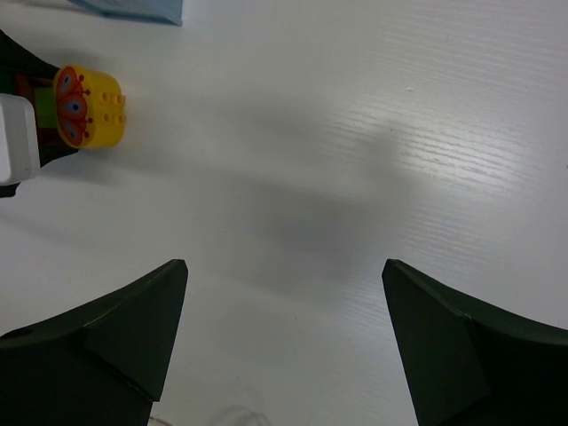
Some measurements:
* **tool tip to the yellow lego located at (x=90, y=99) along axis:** 0.16 metres.
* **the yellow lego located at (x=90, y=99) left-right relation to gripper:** Left.
